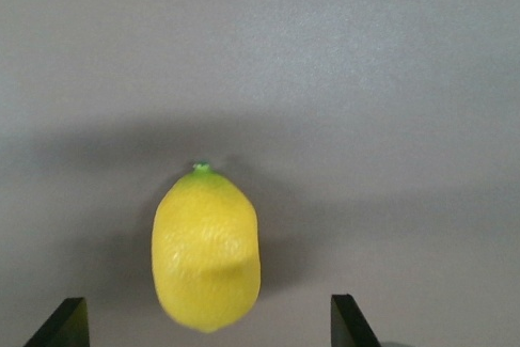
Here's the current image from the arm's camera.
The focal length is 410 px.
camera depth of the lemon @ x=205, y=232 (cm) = 21
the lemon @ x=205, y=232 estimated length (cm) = 9
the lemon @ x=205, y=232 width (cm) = 6
